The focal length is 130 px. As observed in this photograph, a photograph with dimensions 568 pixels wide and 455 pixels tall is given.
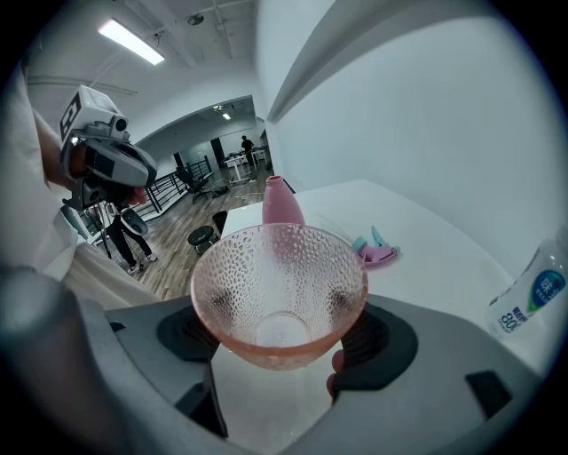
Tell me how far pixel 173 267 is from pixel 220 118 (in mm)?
5187

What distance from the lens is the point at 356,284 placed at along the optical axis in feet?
0.201

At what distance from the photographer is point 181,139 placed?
398.1 centimetres

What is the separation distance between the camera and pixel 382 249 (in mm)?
211

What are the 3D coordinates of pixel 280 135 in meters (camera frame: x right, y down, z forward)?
(-0.014, -1.836, 2.462)

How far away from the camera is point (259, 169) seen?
5429mm

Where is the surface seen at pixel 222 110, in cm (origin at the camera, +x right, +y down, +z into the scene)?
(-212.6, -418.7, 381.7)

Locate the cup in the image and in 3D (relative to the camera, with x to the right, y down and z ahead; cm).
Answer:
(279, 284), at (-0.1, 4.7, 10.2)

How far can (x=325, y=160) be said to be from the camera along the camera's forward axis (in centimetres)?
99.6

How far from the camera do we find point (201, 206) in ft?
10.244

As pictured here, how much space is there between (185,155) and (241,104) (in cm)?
289.1

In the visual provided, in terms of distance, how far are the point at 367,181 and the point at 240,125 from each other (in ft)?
17.877

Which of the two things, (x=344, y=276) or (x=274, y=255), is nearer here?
(x=344, y=276)

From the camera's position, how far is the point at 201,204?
3.209 meters

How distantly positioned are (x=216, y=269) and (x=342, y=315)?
0.257ft

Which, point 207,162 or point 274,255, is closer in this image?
point 274,255

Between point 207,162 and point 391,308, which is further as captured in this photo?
point 207,162

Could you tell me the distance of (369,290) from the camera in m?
0.175
